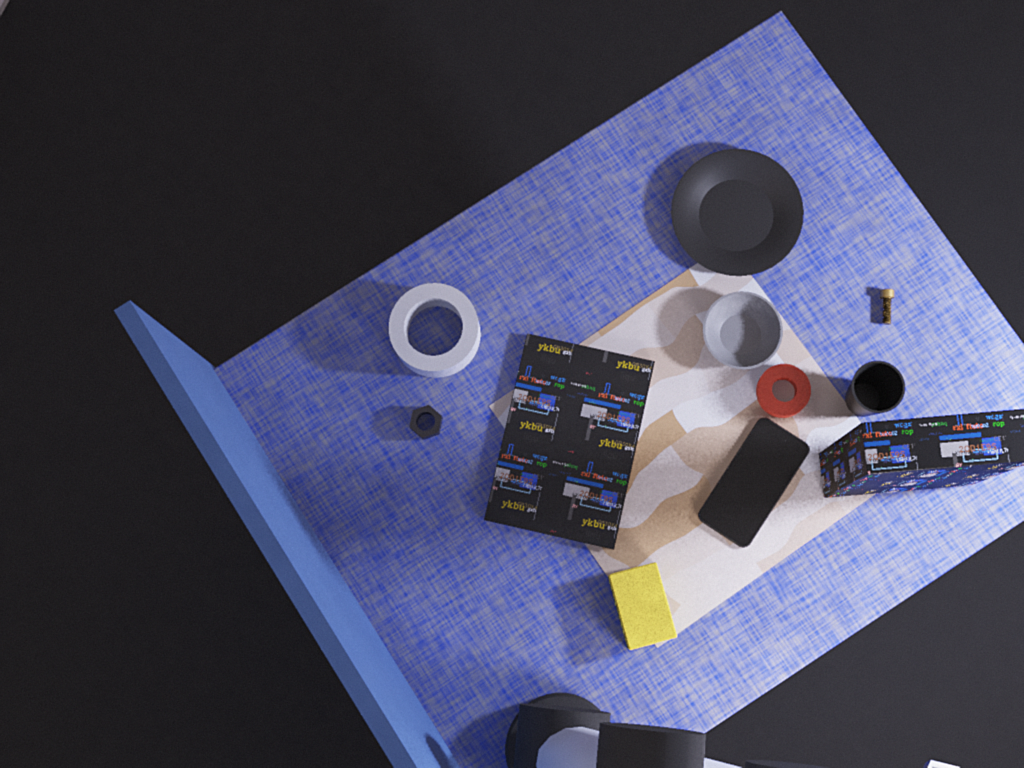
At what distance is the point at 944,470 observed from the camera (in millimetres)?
1680

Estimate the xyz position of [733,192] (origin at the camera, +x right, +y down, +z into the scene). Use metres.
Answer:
(0.294, -0.254, 1.994)

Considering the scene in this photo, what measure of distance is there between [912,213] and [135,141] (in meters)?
1.480

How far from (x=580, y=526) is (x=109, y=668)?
1103mm

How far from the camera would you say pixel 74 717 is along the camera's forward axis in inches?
102.82

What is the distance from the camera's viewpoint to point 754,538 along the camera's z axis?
1914mm

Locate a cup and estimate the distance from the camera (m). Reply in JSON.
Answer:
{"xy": [875, 389], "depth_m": 1.943}

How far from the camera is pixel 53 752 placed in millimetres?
2603

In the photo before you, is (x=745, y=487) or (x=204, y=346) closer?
(x=745, y=487)

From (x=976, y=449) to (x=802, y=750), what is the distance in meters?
1.067

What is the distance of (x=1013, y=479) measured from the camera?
192.3cm

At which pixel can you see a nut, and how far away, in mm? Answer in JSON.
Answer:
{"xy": [421, 412], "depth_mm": 1942}

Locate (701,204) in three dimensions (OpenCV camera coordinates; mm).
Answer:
(251, -238, 1992)

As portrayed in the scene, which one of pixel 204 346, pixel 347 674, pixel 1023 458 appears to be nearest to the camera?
pixel 347 674

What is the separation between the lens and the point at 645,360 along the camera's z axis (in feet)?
6.409

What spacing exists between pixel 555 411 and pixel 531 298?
15.6 centimetres

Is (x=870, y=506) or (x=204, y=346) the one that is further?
(x=204, y=346)

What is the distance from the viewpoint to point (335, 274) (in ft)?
8.954

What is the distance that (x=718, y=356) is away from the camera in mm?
1936
